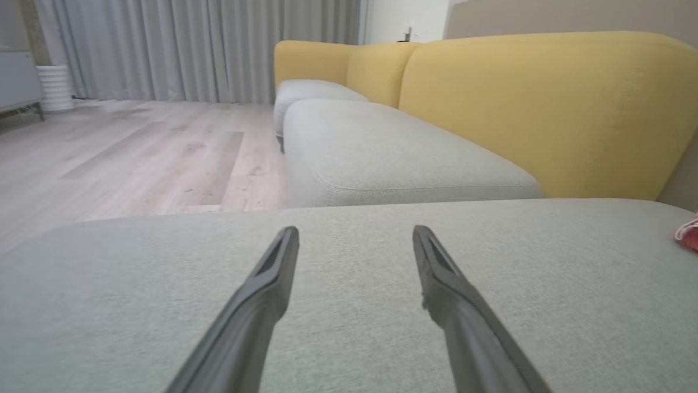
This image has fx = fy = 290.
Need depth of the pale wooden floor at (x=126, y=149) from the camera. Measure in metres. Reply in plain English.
The camera is 1.64m from the pale wooden floor at (x=126, y=149).
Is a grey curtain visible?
Yes.
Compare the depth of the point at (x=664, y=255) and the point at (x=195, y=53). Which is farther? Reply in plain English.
The point at (x=195, y=53), by depth.
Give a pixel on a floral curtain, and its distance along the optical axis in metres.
I don't see the floral curtain anywhere in the frame.
